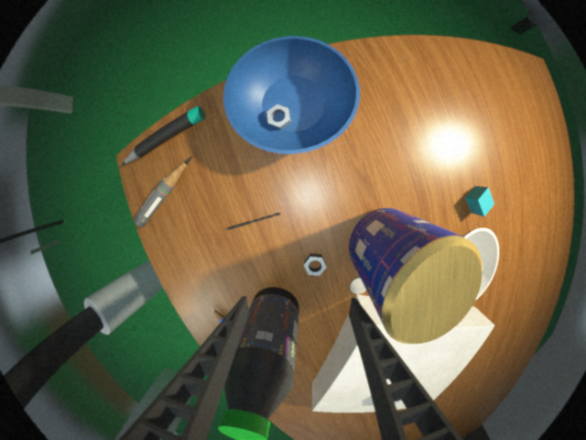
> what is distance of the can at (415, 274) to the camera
I'd estimate 0.085 metres.
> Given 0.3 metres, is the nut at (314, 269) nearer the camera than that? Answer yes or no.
Yes.
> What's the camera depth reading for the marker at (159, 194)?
0.186 metres from the camera.
